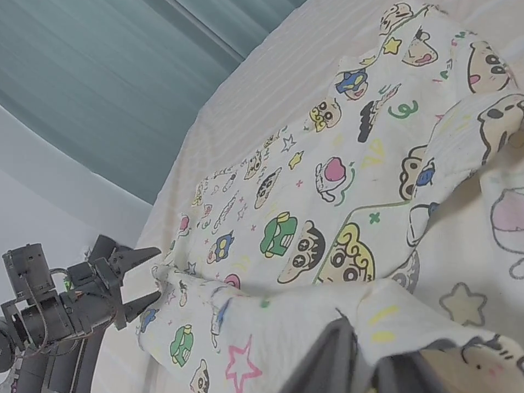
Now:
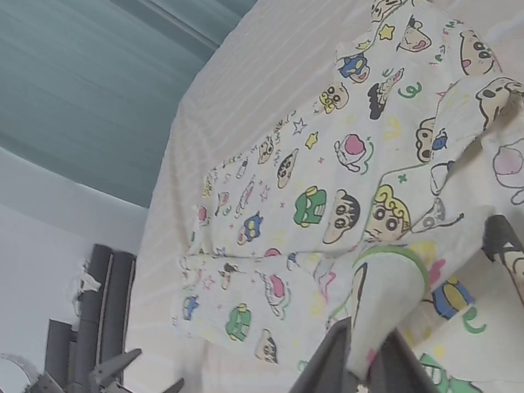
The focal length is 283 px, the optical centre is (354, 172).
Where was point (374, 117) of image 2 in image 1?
[361, 139]
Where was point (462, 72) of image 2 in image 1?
[468, 90]
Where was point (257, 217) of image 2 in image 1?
[229, 236]
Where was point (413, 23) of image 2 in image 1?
[420, 34]
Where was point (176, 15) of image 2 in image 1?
[208, 23]
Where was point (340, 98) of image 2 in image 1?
[332, 115]
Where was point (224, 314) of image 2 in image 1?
[171, 333]
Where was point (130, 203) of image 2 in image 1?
[140, 199]
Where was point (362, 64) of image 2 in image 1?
[361, 80]
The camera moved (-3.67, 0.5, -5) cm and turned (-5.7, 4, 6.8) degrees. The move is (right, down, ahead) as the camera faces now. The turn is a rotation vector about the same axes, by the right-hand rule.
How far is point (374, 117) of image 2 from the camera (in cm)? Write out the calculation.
Same point in image 1: (361, 139)
Lens distortion: small
Corrected for the turn = (361, 139) rotated by (5.7, -4, -6.8) degrees = (335, 111)
Shift in x = 335 - 374 = -39 px
Pixels from centre = 335 - 354 = -19 px
Depth = (focal length * move right - pixels from centre * move ahead) / shift = (283 * (-3.67) - (-19) * (-5)) / (-39) = (-1038.61 - 95) / (-39) = -1133.61 / (-39) = 29.1 cm
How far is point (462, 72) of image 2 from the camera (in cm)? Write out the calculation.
Same point in image 1: (468, 90)
Lens distortion: too large to triangulate
Depth by eye ≈ 22.4 cm
